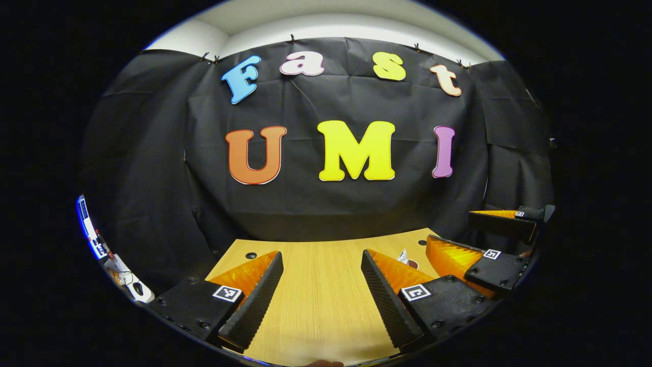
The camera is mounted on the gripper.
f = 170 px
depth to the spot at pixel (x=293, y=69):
391 mm.
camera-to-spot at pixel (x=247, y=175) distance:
491 mm.
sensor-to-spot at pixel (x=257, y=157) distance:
483 mm.
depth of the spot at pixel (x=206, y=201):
502 mm.
